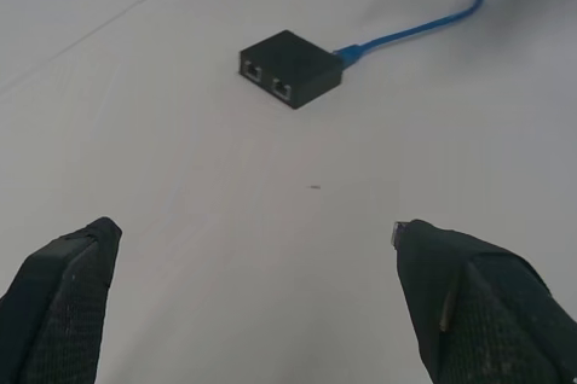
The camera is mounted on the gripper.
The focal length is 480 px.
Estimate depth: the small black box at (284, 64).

about 30.2 centimeters

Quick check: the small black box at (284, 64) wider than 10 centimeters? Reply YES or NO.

NO

